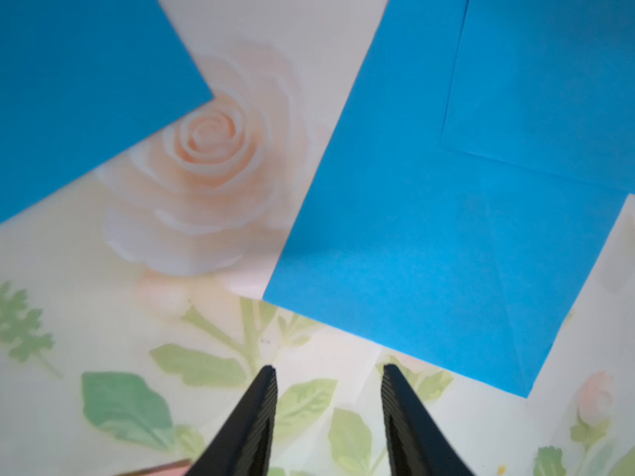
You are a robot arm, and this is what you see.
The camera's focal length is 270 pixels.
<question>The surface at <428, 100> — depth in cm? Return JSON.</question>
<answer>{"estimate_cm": 12.6}</answer>
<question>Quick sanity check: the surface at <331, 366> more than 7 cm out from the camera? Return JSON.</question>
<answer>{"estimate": true}</answer>
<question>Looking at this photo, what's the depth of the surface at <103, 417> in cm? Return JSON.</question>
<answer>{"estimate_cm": 13.8}</answer>
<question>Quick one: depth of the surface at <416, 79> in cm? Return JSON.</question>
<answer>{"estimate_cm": 12.4}</answer>
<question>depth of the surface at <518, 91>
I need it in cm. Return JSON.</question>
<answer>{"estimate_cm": 13.0}</answer>
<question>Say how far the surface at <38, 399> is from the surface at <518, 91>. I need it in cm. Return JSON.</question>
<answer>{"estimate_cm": 27.1}</answer>
